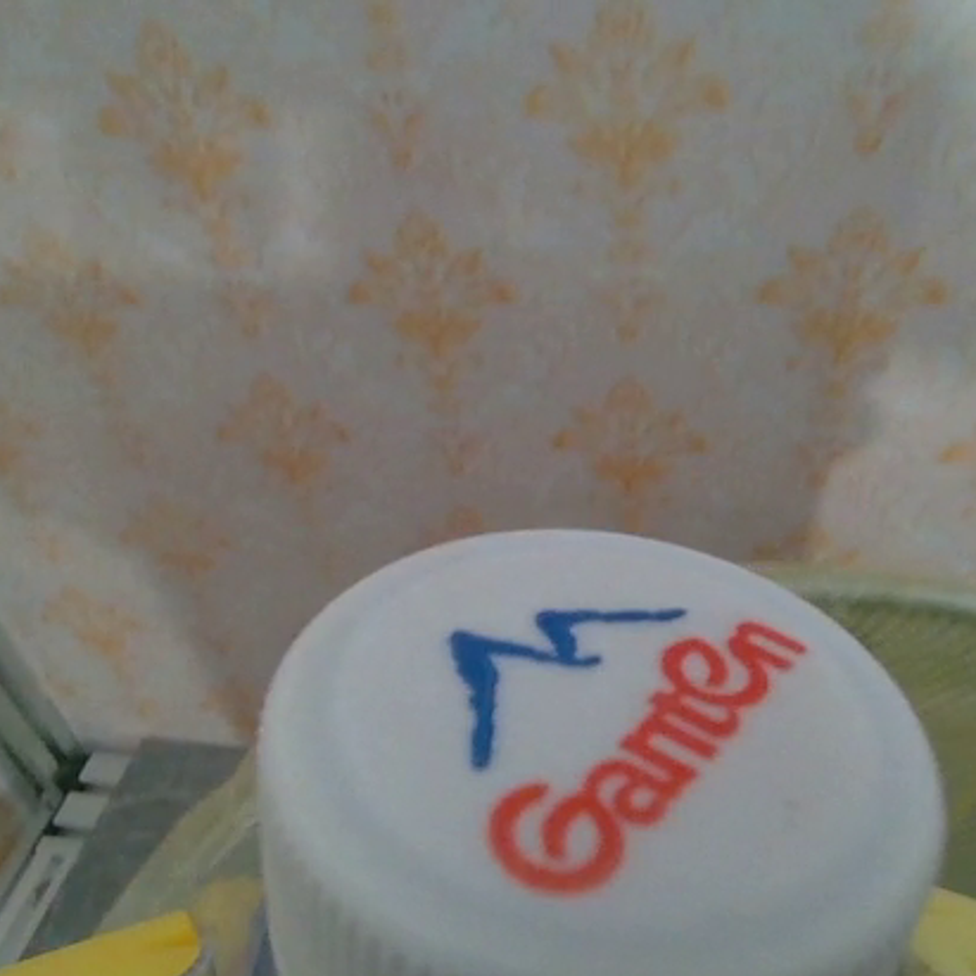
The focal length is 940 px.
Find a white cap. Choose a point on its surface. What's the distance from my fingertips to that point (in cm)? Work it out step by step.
Where the fingertips would meet: pixel (539, 917), depth ≈ 9.4 cm
White cap: pixel (604, 818), depth ≈ 6.1 cm
Forward = object depth - fingertip depth = 6.1 - 9.4 = -3.3 cm
Right of the fingertips ≈ 0.4 cm
Down from the fingertips ≈ -1.9 cm
Total distance = √(forward² + right² + down²) = √((-3.3)² + 0.4² + (-1.9)²) = 3.8 cm
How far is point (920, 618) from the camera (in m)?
0.209
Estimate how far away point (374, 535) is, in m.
0.412
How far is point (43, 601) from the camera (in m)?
0.485
